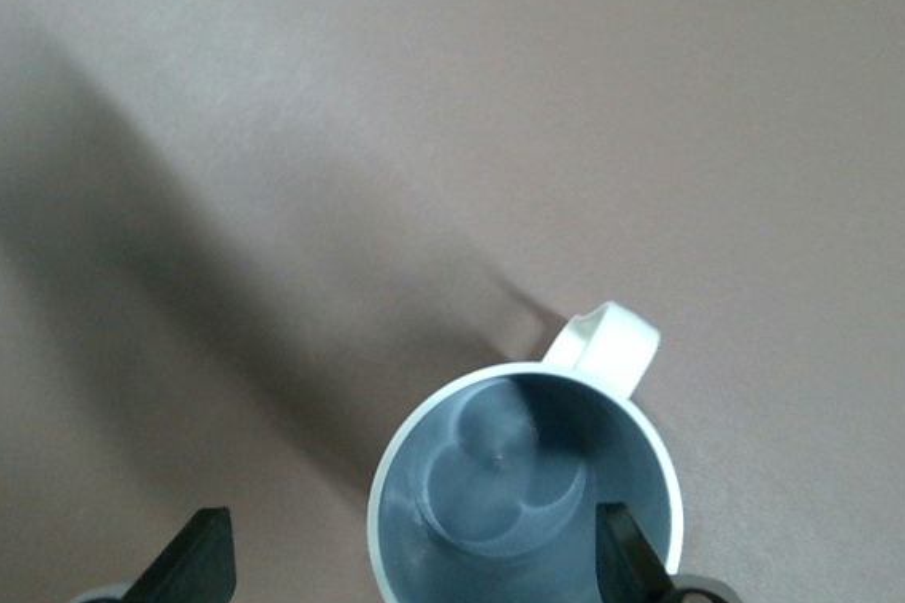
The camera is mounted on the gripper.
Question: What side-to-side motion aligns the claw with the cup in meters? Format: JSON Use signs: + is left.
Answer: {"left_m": -0.026}

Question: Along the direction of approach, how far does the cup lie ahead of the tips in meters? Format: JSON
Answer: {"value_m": 0.076}

